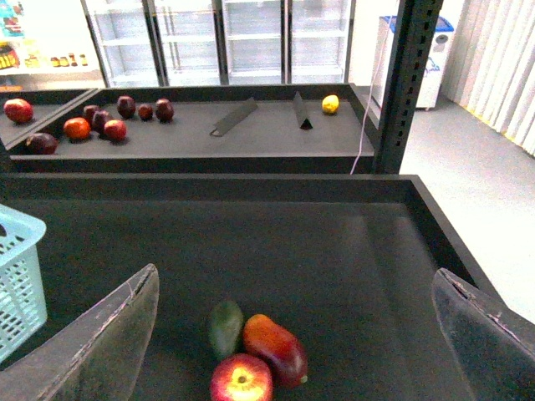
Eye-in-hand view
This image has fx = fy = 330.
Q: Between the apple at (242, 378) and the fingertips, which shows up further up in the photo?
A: the fingertips
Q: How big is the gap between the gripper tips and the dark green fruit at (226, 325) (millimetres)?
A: 435
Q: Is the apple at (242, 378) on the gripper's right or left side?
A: left
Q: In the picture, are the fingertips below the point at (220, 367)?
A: no
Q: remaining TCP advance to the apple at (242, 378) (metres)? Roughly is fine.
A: 0.17
